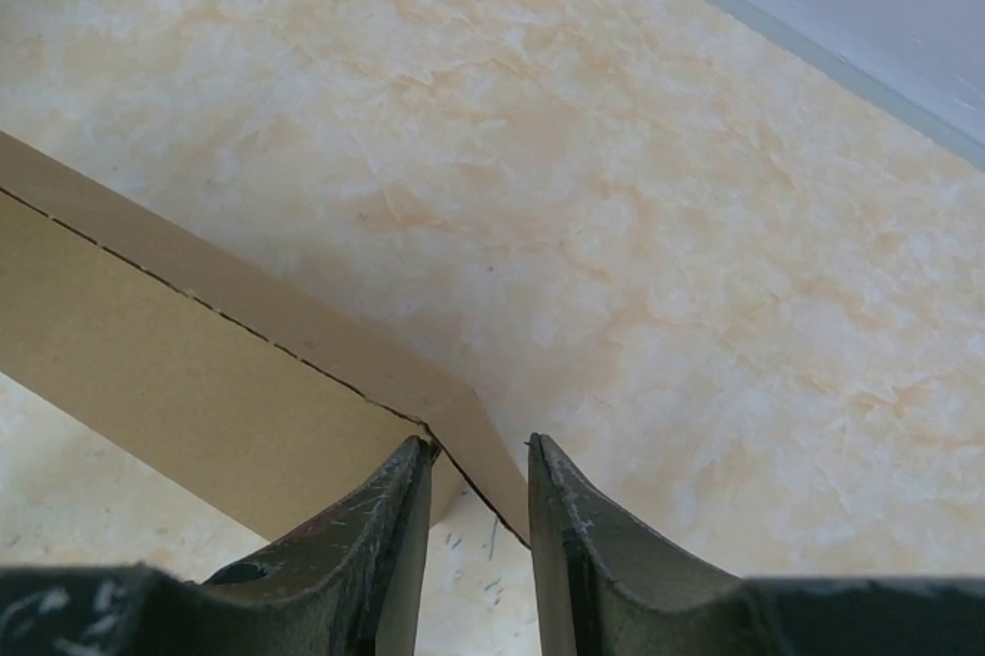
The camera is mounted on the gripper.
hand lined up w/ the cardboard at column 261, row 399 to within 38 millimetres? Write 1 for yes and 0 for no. 0
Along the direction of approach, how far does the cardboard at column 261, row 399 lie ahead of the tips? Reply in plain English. The fingertips would come level with the cardboard at column 261, row 399 after a forward move of 27 millimetres.
